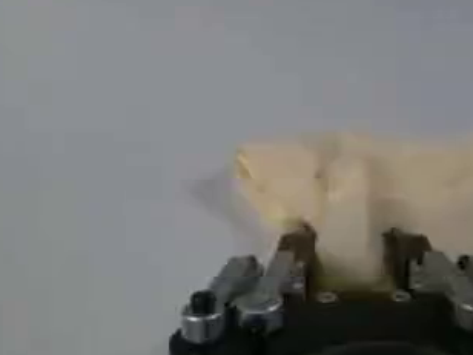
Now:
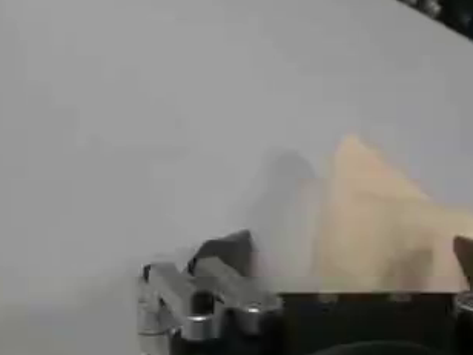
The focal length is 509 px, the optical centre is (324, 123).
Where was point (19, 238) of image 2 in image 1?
out of view
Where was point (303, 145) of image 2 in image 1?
[204, 57]
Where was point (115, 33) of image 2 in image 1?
[21, 28]
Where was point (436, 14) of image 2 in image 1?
out of view
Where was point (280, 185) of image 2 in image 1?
[184, 91]
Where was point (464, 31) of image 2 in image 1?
out of view
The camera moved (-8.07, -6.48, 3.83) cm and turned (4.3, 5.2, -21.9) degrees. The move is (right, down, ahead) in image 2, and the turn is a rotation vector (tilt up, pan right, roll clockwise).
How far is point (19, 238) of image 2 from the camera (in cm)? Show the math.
Match in image 1: out of view, so can't triangulate
Depth ≈ 18.0 cm
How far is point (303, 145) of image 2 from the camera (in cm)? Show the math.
Match in image 1: (204, 57)
Lens distortion: small
Corrected for the turn = (204, 57) rotated by (-4.3, -5.2, 21.9) degrees = (184, 44)
Disparity in x = 184 − 303 = -119 px
Pixels from centre = 184 − 324 = -140 px
Depth = (focal length × move right − pixels from centre × move ahead) / disparity = (509 × (-8.07) − (-140) × 3.83) / (-119) = (-4107.63 − (-536.2)) / (-119) = -3571.43 / (-119) = 30.0 cm
